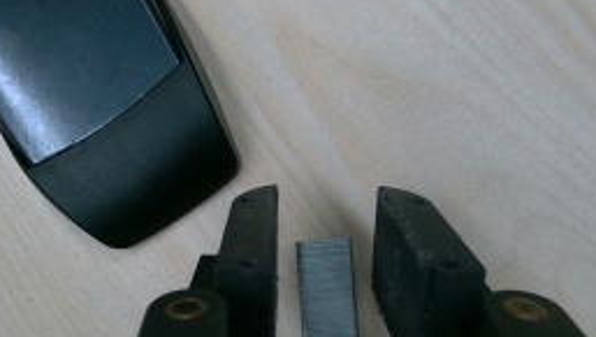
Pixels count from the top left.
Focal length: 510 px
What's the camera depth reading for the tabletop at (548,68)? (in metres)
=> About 0.124 m.
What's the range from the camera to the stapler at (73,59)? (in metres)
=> About 0.117 m.
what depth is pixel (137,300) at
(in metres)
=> About 0.123 m.
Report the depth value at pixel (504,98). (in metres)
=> About 0.124 m.
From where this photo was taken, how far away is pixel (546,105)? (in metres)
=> About 0.123 m.
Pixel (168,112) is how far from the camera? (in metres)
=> About 0.114 m.
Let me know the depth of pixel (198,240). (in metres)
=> About 0.123 m.
